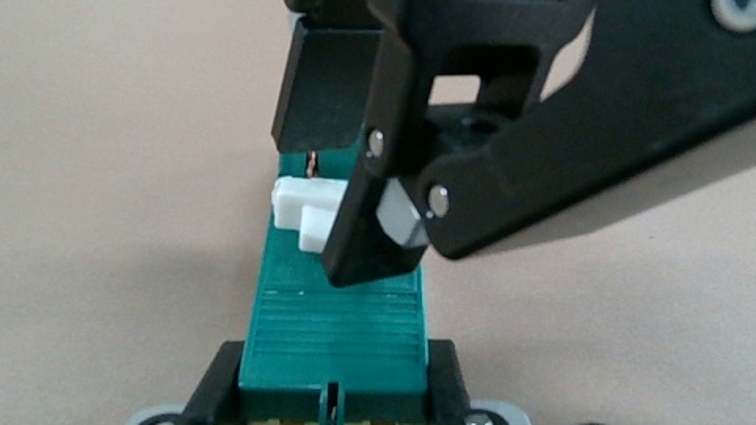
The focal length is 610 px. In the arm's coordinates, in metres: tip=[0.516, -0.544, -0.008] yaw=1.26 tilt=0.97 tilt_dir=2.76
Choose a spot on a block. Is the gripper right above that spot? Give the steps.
Block: at (339, 319)
Spot straight below the gripper: (338, 374)
Gap right in the image ≈ -0.001 m
Gap up in the image ≈ -0.001 m
Image right, in the arm's axes = (cos(yaw), sin(yaw)) = (cos(1.26), sin(1.26)) = (0.306, 0.952)
Image up, in the arm's axes = (-sin(yaw), cos(yaw)) = (-0.952, 0.306)
Move = gap right · image right + gap up · image up = -0.001 · (0.306, 0.952) + (-0.001) · (-0.952, 0.306) = (0.001, -0.001) m
New position = tip + move = (0.516, -0.544) + (0.001, -0.001) = (0.517, -0.545) m
Distance to move = √(0.001² + (-0.001)²) = 0.001 m
Lined up (within 0.02 m)? 0.001 < 0.02, so yes
